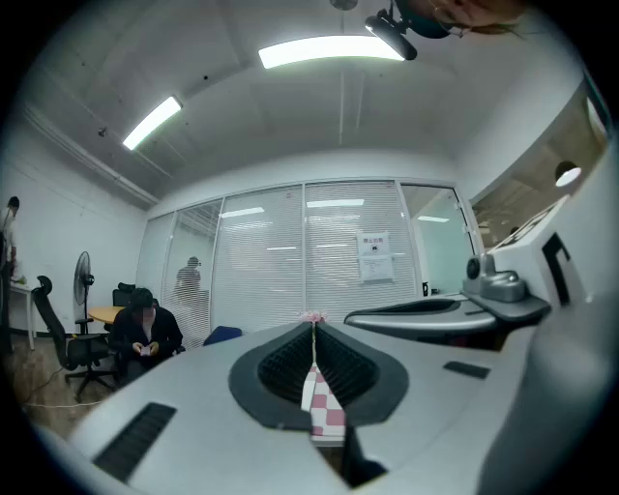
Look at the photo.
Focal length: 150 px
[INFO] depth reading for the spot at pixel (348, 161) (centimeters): 166
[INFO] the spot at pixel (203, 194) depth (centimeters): 190
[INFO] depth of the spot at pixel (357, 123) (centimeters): 178
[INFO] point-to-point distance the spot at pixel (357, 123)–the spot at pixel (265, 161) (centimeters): 154
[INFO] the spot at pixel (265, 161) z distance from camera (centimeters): 187
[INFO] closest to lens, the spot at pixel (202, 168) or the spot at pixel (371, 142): spot at pixel (371, 142)
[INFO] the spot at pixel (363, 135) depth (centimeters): 176
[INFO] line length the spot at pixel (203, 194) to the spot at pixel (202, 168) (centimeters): 74
